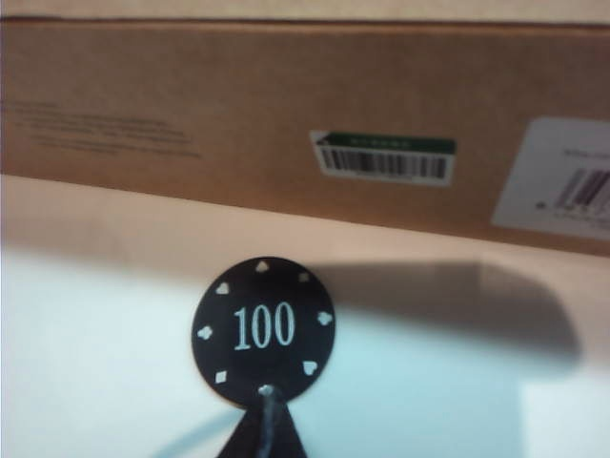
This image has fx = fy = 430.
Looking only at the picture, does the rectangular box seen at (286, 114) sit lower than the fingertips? no
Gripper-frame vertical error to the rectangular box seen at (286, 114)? 0.06 meters up
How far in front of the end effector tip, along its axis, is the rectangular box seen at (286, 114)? about 0.02 meters
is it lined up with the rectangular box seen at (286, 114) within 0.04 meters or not no
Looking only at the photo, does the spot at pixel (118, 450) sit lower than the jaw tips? yes
